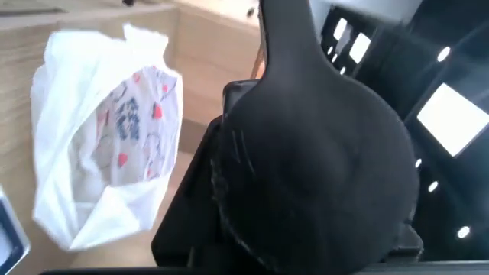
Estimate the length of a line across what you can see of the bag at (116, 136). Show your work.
Physical span ≈ 20.9 cm
Endpoints: (33, 139), (179, 135)
Span in the image = √((179 − 33)² + (139 − 135)²) = 146 px
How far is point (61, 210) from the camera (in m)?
0.352
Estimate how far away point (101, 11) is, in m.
0.403
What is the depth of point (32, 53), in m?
0.293
